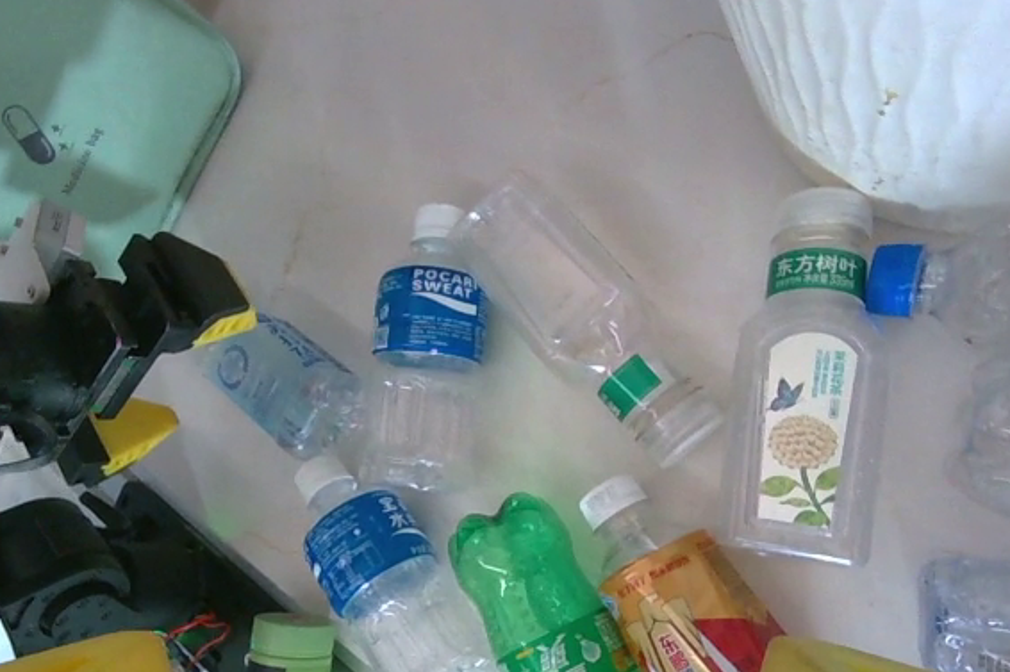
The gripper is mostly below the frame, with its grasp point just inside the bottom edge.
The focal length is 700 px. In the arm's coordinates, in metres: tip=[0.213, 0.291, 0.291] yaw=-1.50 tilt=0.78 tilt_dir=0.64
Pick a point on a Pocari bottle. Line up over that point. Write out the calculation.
Pocari bottle: pixel (373, 562)
Where the gripper would land: (719, 579)
Gap right in the image ~ -0.170 m
Gap up in the image ~ 0.003 m
Image right, in the arm's axes = (cos(yaw), sin(yaw)) = (cos(-1.50), sin(-1.50)) = (0.071, -0.997)
Image up, in the arm's axes = (-sin(yaw), cos(yaw)) = (0.997, 0.071)
Move = gap right * image right + gap up * image up = -0.170 * (0.071, -0.997) + 0.003 * (0.997, 0.071) = (-0.009, 0.170) m
Goal = tip + move = (0.213, 0.291) + (-0.009, 0.170) = (0.204, 0.461) m
Length of the move = sqrt((-0.009)**2 + 0.170**2) = 0.170 m
Lined up before the move (within 0.02 m)? 0.170 >= 0.02, so no
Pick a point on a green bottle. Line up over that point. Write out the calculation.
Green bottle: pixel (568, 667)
Where the gripper would land: (719, 579)
Gap right in the image ~ -0.064 m
Gap up in the image ~ -0.040 m
Image right, in the arm's axes = (cos(yaw), sin(yaw)) = (cos(-1.50), sin(-1.50)) = (0.071, -0.997)
Image up, in the arm's axes = (-sin(yaw), cos(yaw)) = (0.997, 0.071)
Move = gap right * image right + gap up * image up = -0.064 * (0.071, -0.997) + (-0.040) * (0.997, 0.071) = (-0.044, 0.061) m
Goal = tip + move = (0.213, 0.291) + (-0.044, 0.061) = (0.169, 0.352) m
Length of the move = sqrt((-0.044)**2 + 0.061**2) = 0.075 m
Lined up before the move (within 0.02 m)? 0.075 >= 0.02, so no
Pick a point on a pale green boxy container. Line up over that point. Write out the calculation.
Pale green boxy container: pixel (289, 655)
Where the gripper would land: (719, 579)
Gap right in the image ~ -0.241 m
Gap up in the image ~ -0.052 m
Image right, in the arm's axes = (cos(yaw), sin(yaw)) = (cos(-1.50), sin(-1.50)) = (0.071, -0.997)
Image up, in the arm's axes = (-sin(yaw), cos(yaw)) = (0.997, 0.071)
Move = gap right * image right + gap up * image up = -0.241 * (0.071, -0.997) + (-0.052) * (0.997, 0.071) = (-0.069, 0.237) m
Goal = tip + move = (0.213, 0.291) + (-0.069, 0.237) = (0.144, 0.528) m
Length of the move = sqrt((-0.069)**2 + 0.237**2) = 0.247 m
Lined up before the move (within 0.02 m)? 0.247 >= 0.02, so no
